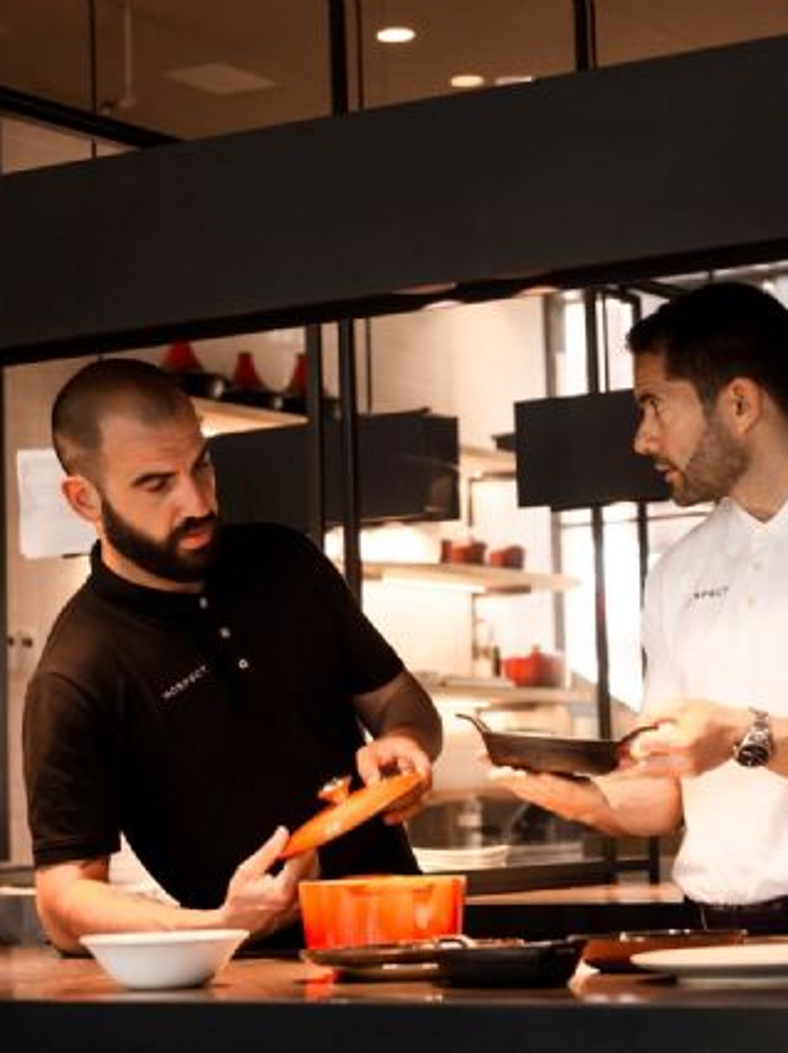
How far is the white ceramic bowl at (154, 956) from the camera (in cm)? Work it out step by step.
Endpoints: (82, 943), (247, 937)
True size ≈ 15.6 cm
Size in pixels = √((247 - 82)² + (943 - 937)²) = 165 px
Focal length ≈ 2470 px
Distance = focal length × true size / size in pixels = 2470 × 15.6 / 165 = 233.5 cm
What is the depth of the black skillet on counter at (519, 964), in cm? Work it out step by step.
Endpoints: (436, 962), (580, 962)
True size ≈ 13.4 cm
Size in pixels = 580 - 436 = 144 px
Distance = focal length × true size / size in pixels = 2470 × 13.4 / 144 = 229.8 cm
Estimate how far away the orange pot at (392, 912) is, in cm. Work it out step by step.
Endpoints: (300, 916), (465, 904)
True size ≈ 17.3 cm
Size in pixels = √((465 - 300)² + (916 - 904)²) = 165 px
Distance = focal length × true size / size in pixels = 2470 × 17.3 / 165 = 259.0 cm
